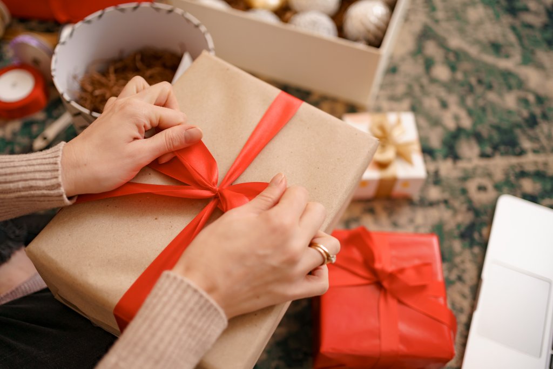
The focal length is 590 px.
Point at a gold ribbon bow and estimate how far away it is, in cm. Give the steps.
Pixel: (390, 141)
Edges: (377, 114), (411, 164)
Size in pixels = sqrt((411 - 377)^2 + (164 - 114)^2) = 60 px
Real size: about 7.3 cm
Depth = focal length * real size / size in pixels = 590 * 7.3 / 60 = 71.8 cm
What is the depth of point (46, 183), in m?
0.502
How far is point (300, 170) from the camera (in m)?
0.540
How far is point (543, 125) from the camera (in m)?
0.789
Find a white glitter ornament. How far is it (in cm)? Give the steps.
Pixel: (315, 22)
Edges: (292, 17), (337, 29)
Size in pixels = sqrt((337 - 292)^2 + (29 - 17)^2) = 47 px
Real size: about 5.9 cm
Depth = focal length * real size / size in pixels = 590 * 5.9 / 47 = 74.1 cm
